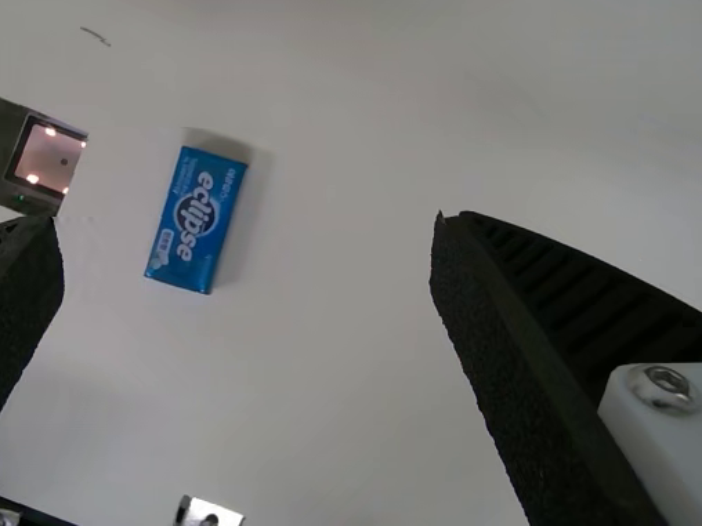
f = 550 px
**I need the length of the blue-and-white pack near column 206, row 181. Round it.**
0.07 meters.

**Not the length, the width: how wide is the blue-and-white pack near column 206, row 181? Round it.**
0.04 meters.

**depth from camera for the blue-and-white pack near column 206, row 181
Round it.**
0.30 meters.

